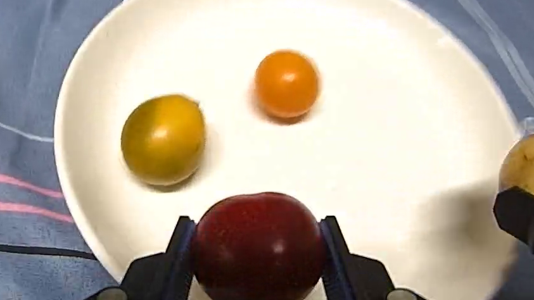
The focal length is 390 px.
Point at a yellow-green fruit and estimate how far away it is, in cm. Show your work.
Position in the image: (165, 131)
Edge pixels: (162, 96), (162, 185)
Size in the image = 185 - 96 = 89 px
Actual size ≈ 3.9 cm
Depth = focal length × actual size / size in the image = 390 × 3.9 / 89 = 17.1 cm
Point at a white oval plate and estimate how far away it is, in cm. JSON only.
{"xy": [401, 145], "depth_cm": 21.6}
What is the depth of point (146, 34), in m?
0.222
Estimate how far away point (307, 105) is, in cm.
20.2
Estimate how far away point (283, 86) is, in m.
0.194
